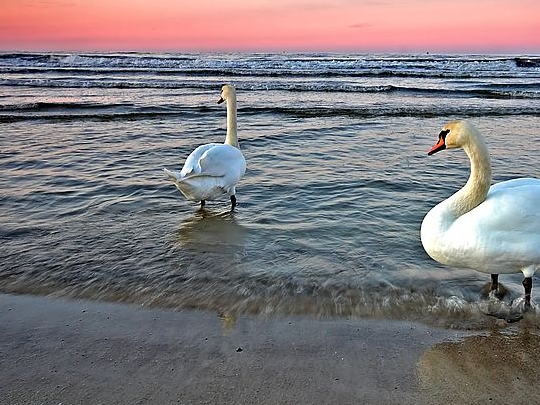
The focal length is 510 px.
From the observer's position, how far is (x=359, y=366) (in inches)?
133

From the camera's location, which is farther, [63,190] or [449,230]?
[63,190]

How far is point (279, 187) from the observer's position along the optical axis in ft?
25.6

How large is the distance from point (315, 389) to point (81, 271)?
2.75 m

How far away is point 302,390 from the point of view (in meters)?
3.18

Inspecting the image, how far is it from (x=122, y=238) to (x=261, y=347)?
278 cm

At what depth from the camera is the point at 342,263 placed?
4998 millimetres

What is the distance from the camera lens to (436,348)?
3.58 m

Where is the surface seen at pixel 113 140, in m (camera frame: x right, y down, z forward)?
(-3.45, -1.40, 11.67)

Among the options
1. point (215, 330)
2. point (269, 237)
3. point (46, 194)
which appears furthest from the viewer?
point (46, 194)

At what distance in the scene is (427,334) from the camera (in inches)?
148

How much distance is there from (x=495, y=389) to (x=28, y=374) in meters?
2.91

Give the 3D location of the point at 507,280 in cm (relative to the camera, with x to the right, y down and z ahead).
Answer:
(219, 72, 461)

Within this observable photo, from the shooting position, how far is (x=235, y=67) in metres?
39.5

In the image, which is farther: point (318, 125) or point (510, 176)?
point (318, 125)

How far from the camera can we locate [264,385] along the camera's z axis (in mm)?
3229

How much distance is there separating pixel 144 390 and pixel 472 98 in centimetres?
2011

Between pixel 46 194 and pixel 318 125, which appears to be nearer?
pixel 46 194

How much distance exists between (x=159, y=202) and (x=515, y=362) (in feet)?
16.8

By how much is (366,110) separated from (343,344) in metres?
13.7

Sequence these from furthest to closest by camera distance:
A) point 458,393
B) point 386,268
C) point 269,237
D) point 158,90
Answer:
point 158,90 → point 269,237 → point 386,268 → point 458,393

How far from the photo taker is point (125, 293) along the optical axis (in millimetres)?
4563

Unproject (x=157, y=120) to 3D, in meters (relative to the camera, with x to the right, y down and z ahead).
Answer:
(-3.20, -2.37, 14.92)
